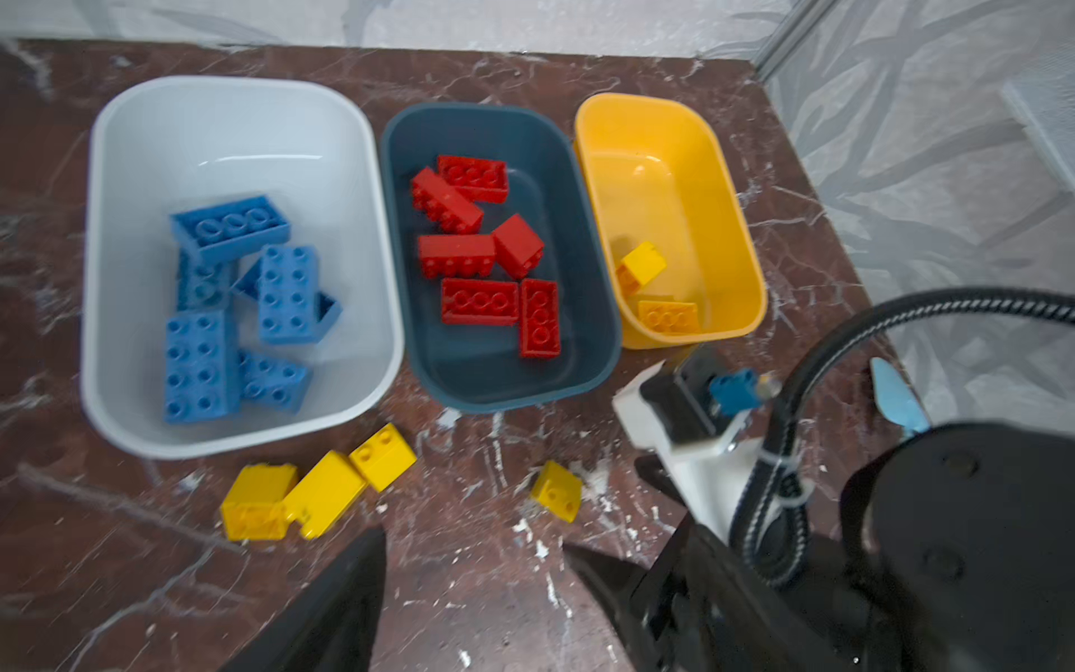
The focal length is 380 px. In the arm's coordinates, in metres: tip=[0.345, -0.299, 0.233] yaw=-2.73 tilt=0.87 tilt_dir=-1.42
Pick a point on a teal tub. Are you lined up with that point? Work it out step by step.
Teal tub: at (505, 404)
Where the gripper would land, going straight down: (451, 507)
Gap right in the picture ≈ 0.025 m
Gap up in the picture ≈ 0.063 m
Picture right, in the arm's axes = (cos(yaw), sin(yaw)) = (cos(-2.73), sin(-2.73)) = (-0.916, -0.400)
Picture up, in the arm's axes = (-sin(yaw), cos(yaw)) = (0.400, -0.916)
Move = gap right × picture right + gap up × picture up = 0.025 × (-0.916, -0.400) + 0.063 × (0.400, -0.916) = (0.002, -0.068) m
New position = tip + move = (0.345, -0.299) + (0.002, -0.068) = (0.347, -0.367) m
Length of the move = √(0.002² + (-0.068)²) = 0.068 m
Lined up (within 0.02 m)? 0.068 ≥ 0.02, so no
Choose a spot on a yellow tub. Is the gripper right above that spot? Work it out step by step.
Yellow tub: at (748, 245)
Where the gripper would land, going straight down: (451, 507)
Gap right in the picture ≈ 0.267 m
Gap up in the picture ≈ 0.223 m
Picture right, in the arm's axes = (cos(yaw), sin(yaw)) = (cos(-2.73), sin(-2.73)) = (-0.916, -0.400)
Picture up, in the arm's axes = (-sin(yaw), cos(yaw)) = (0.400, -0.916)
Move = gap right × picture right + gap up × picture up = 0.267 × (-0.916, -0.400) + 0.223 × (0.400, -0.916) = (-0.155, -0.311) m
New position = tip + move = (0.345, -0.299) + (-0.155, -0.311) = (0.190, -0.610) m
Length of the move = √((-0.155)² + (-0.311)²) = 0.347 m
Lined up (within 0.02 m)? 0.347 ≥ 0.02, so no
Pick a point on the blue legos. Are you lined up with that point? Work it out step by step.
Blue legos: at (286, 292)
Where the gripper would land, going straight down: (451, 507)
Gap right in the picture ≈ -0.125 m
Gap up in the picture ≈ 0.131 m
Picture right, in the arm's axes = (cos(yaw), sin(yaw)) = (cos(-2.73), sin(-2.73)) = (-0.916, -0.400)
Picture up, in the arm's axes = (-sin(yaw), cos(yaw)) = (0.400, -0.916)
Move = gap right × picture right + gap up × picture up = -0.125 × (-0.916, -0.400) + 0.131 × (0.400, -0.916) = (0.167, -0.070) m
New position = tip + move = (0.345, -0.299) + (0.167, -0.070) = (0.512, -0.369) m
Length of the move = √(0.167² + (-0.070)²) = 0.181 m
Lined up (within 0.02 m)? 0.181 ≥ 0.02, so no
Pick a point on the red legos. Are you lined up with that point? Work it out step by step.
Red legos: at (480, 301)
Where the gripper would land, going straight down: (451, 507)
Gap right in the picture ≈ 0.011 m
Gap up in the picture ≈ 0.155 m
Picture right, in the arm's axes = (cos(yaw), sin(yaw)) = (cos(-2.73), sin(-2.73)) = (-0.916, -0.400)
Picture up, in the arm's axes = (-sin(yaw), cos(yaw)) = (0.400, -0.916)
Move = gap right × picture right + gap up × picture up = 0.011 × (-0.916, -0.400) + 0.155 × (0.400, -0.916) = (0.052, -0.146) m
New position = tip + move = (0.345, -0.299) + (0.052, -0.146) = (0.397, -0.445) m
Length of the move = √(0.052² + (-0.146)²) = 0.155 m
Lined up (within 0.02 m)? 0.155 ≥ 0.02, so no
